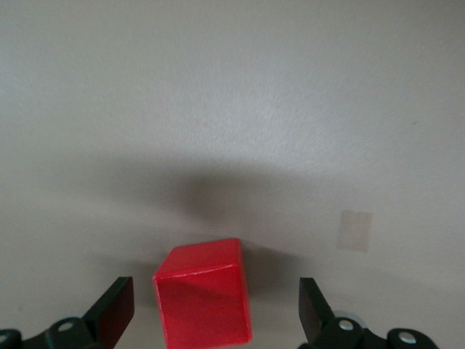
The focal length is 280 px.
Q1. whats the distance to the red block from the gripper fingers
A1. around 1.0 centimeters

